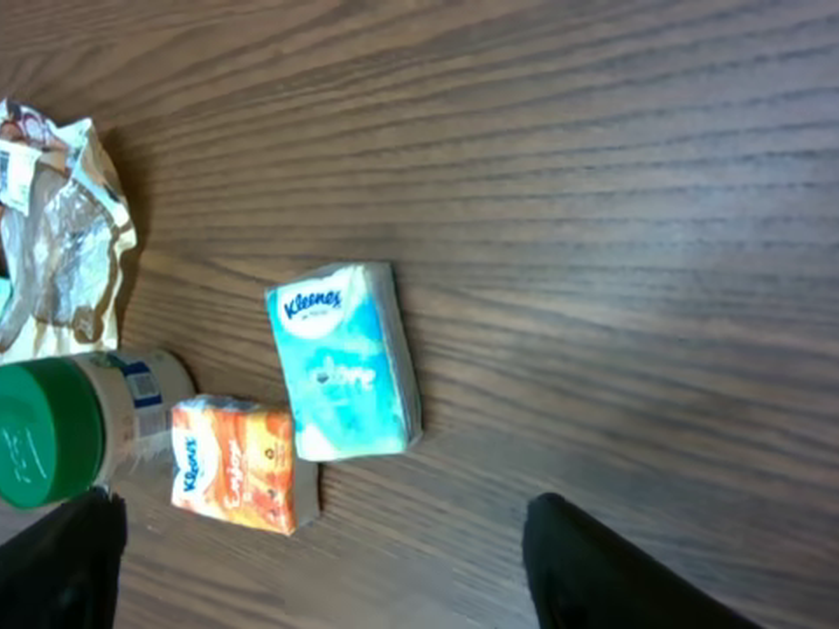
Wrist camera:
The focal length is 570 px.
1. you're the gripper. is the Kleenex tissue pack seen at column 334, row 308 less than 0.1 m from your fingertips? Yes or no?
No
